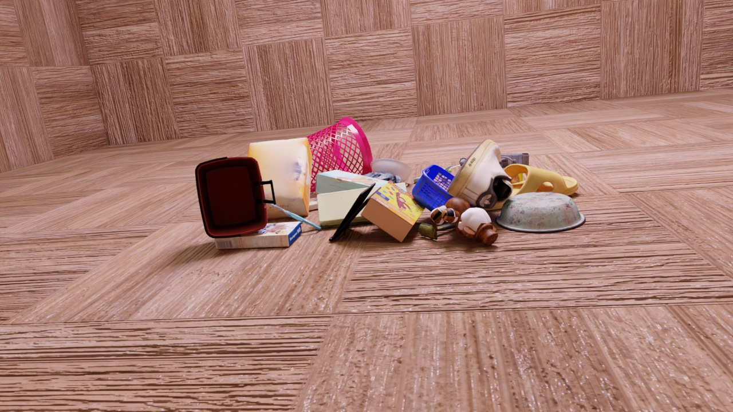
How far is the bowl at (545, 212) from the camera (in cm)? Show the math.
Edges: (496, 217), (585, 217)
Physical size ≈ 16.3 cm
Apparent size = 585 - 496 = 89 px
Focal length ≈ 530 px
Distance = focal length * physical size / apparent size = 530 * 16.3 / 89 = 97.1 cm
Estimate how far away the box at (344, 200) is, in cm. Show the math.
Edges: (317, 201), (406, 188)
Physical size ≈ 18.4 cm
Apparent size = sqrt((406 - 317)^2 + (201 - 188)^2) = 90 px
Distance = focal length * physical size / apparent size = 530 * 18.4 / 90 = 108.4 cm
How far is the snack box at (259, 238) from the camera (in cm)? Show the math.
Edges: (214, 240), (301, 233)
Physical size ≈ 16.8 cm
Apparent size = sqrt((301 - 214)^2 + (240 - 233)^2) = 87 px
Distance = focal length * physical size / apparent size = 530 * 16.8 / 87 = 102.3 cm
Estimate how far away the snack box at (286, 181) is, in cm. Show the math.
Edges: (279, 139), (279, 218)
Physical size ≈ 18.1 cm
Apparent size = 218 - 139 = 79 px
Distance = focal length * physical size / apparent size = 530 * 18.1 / 79 = 121.4 cm
